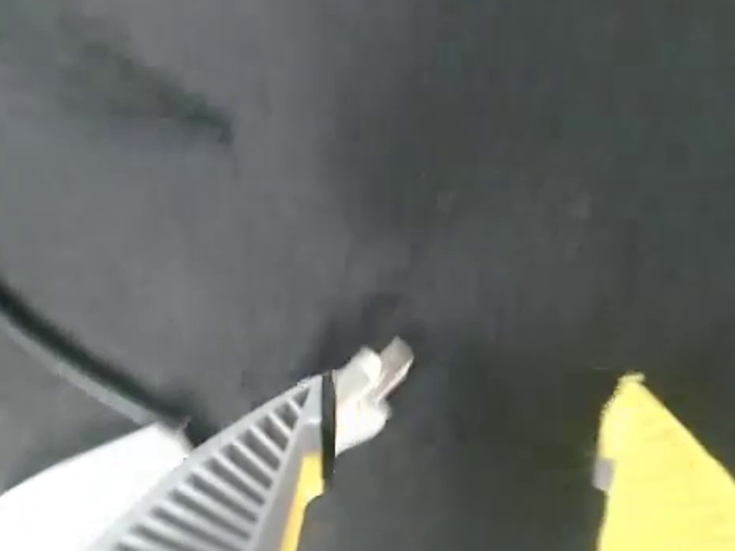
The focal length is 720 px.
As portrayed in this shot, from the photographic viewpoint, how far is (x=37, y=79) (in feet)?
0.44

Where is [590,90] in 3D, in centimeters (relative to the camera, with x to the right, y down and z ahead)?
(4.2, -3.5, 13.5)

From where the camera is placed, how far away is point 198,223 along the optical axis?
0.472 ft

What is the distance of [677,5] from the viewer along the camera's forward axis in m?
0.13

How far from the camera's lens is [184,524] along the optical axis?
90 mm

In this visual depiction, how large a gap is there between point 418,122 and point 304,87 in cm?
2.2

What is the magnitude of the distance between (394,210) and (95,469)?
87 mm

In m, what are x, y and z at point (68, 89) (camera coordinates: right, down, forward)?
(-0.056, -0.035, 0.135)

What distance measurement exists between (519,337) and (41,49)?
4.26 inches

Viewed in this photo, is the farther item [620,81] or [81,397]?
[81,397]

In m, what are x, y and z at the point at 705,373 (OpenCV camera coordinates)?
(0.073, 0.021, 0.155)

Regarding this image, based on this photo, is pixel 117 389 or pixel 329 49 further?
pixel 117 389

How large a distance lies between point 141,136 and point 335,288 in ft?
0.16

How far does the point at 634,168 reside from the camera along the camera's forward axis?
0.459 feet

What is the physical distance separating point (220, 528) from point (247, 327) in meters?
0.07

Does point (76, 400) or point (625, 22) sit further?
point (76, 400)

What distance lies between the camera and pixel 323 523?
6.66 inches

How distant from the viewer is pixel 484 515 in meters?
0.17

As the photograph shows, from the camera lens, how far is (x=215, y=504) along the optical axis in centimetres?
9.4

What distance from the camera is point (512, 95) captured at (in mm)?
135

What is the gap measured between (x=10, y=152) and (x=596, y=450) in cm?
13.7
